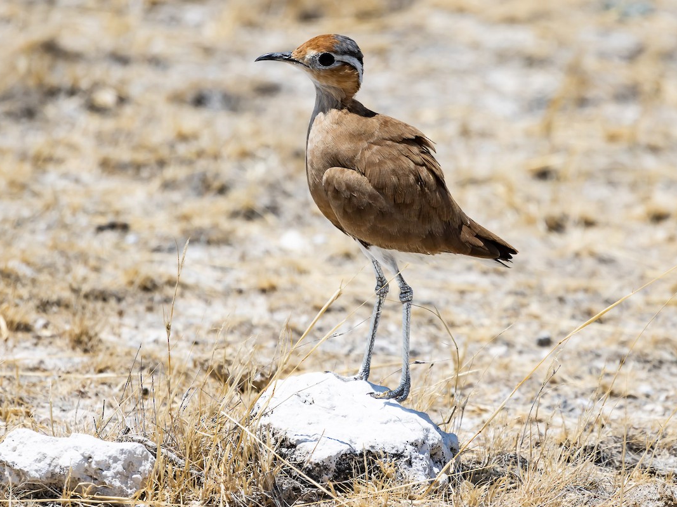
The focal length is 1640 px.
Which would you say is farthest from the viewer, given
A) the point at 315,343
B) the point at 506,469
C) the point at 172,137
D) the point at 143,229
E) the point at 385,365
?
the point at 172,137

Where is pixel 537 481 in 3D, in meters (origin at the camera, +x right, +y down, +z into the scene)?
(0.86, 0.99, 7.08)

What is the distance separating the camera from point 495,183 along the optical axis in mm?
15410

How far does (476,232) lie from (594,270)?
18.0 feet

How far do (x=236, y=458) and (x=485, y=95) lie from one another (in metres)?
11.9

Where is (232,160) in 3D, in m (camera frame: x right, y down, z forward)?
(-0.97, -0.86, 15.01)

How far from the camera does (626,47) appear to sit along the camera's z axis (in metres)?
20.1

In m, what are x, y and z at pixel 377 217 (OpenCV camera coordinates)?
(0.18, -0.17, 7.77)

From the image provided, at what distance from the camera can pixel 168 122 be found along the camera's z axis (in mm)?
15528

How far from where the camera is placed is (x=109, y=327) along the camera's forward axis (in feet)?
34.2

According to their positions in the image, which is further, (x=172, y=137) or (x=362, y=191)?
(x=172, y=137)

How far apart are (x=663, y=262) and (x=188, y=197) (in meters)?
4.09

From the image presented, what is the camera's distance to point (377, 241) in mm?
7914

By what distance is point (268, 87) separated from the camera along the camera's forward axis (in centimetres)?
1767

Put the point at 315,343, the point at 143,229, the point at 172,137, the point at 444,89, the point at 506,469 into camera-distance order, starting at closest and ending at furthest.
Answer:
the point at 506,469
the point at 315,343
the point at 143,229
the point at 172,137
the point at 444,89

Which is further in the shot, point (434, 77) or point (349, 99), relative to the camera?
point (434, 77)

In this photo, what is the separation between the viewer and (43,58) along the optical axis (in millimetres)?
16461

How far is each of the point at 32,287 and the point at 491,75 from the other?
9.40 metres

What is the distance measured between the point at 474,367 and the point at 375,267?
214 centimetres

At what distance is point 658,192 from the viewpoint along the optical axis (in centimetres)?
1549

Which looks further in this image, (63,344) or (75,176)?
(75,176)

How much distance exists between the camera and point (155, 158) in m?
14.7

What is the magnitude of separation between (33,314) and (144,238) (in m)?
2.62
